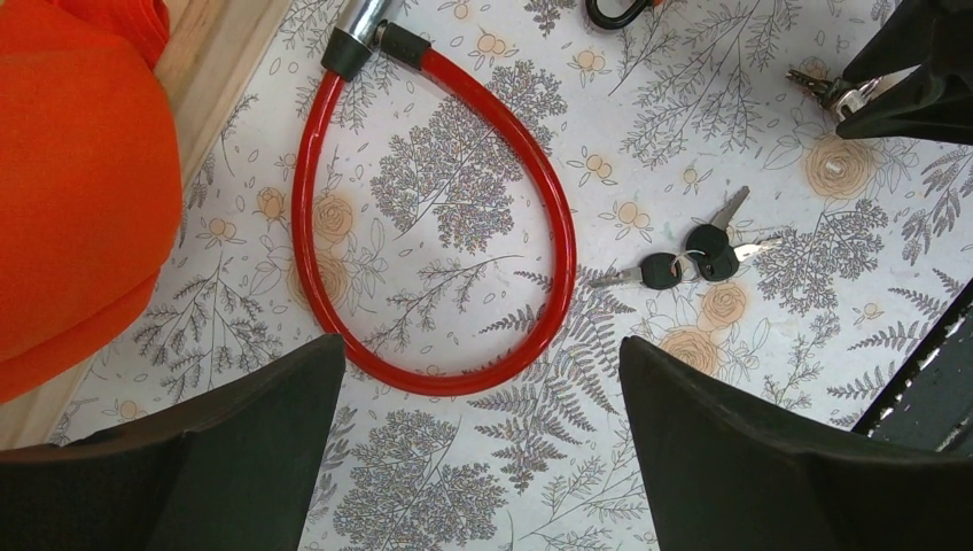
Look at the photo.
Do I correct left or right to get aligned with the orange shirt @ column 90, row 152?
left
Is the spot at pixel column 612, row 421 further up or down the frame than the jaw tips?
down
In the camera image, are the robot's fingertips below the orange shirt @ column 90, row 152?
yes
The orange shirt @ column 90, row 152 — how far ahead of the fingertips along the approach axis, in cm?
about 7.9 centimetres
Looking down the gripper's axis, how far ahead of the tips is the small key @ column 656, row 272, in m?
about 0.113 metres
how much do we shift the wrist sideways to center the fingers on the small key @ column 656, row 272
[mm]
103 millimetres to the right
